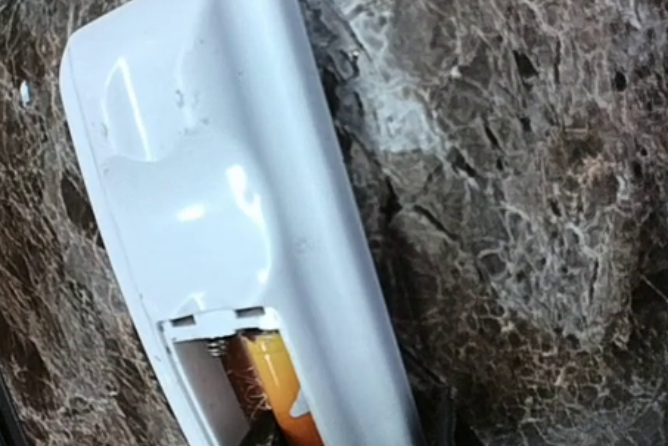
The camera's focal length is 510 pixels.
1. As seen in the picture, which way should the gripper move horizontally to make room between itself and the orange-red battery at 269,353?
right
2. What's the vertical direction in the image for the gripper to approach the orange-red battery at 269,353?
up
